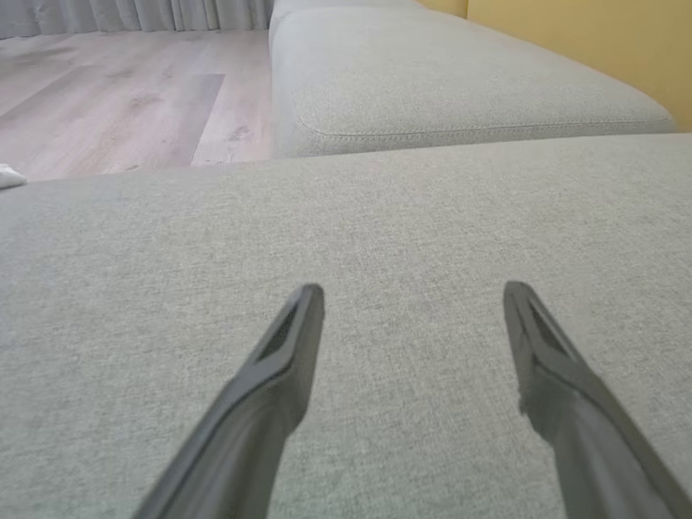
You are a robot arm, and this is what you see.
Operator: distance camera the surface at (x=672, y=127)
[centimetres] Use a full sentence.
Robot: Seen from the camera, the surface at (x=672, y=127) lies at a depth of 58 cm.
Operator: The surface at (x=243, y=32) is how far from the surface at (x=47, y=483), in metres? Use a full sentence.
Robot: A straight line from the surface at (x=47, y=483) to the surface at (x=243, y=32) would be 3.45 m long.
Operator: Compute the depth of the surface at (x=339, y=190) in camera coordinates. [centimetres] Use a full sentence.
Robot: The distance between the lens and the surface at (x=339, y=190) is 29 cm.
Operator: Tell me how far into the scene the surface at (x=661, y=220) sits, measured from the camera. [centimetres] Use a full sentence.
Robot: Measured from the camera, the surface at (x=661, y=220) is 23 cm away.
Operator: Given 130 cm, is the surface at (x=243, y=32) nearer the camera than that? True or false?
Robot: false
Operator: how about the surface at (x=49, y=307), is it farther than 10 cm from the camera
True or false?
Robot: true
